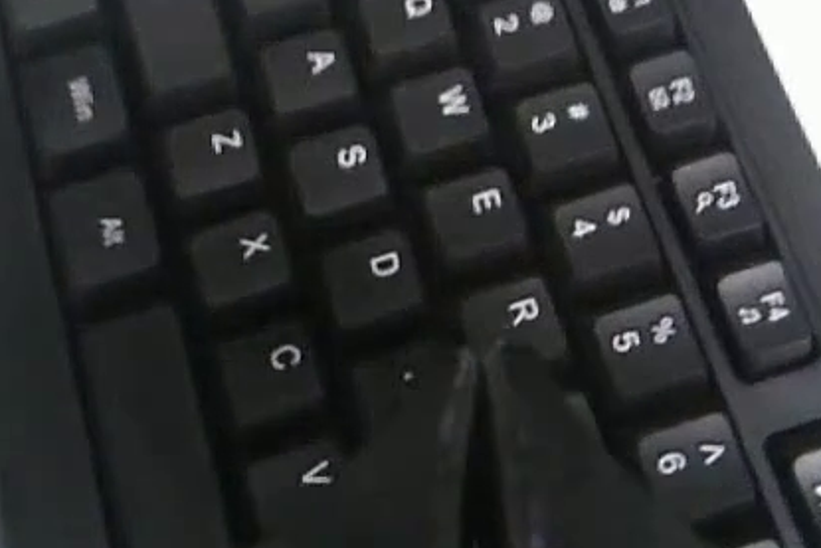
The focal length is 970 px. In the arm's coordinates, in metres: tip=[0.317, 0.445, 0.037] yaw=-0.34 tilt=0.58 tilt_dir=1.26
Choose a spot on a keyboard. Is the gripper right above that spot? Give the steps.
Keyboard: at (307, 115)
Spot straight below the gripper: (476, 457)
Offset right in the image ≈ -0.029 m
Offset up in the image ≈ 0.053 m
Image right, in the arm's axes = (cos(yaw), sin(yaw)) = (cos(-0.34), sin(-0.34)) = (0.943, -0.333)
Image up, in the arm's axes = (-sin(yaw), cos(yaw)) = (0.333, 0.943)
Move = offset right × image right + offset up × image up = -0.029 × (0.943, -0.333) + 0.053 × (0.333, 0.943) = (-0.010, 0.060) m
Goal = tip + move = (0.317, 0.445) + (-0.010, 0.060) = (0.307, 0.505) m
Distance to move = √((-0.010)² + 0.060²) = 0.061 m
Lined up (within 0.02 m)? 0.061 ≥ 0.02, so no
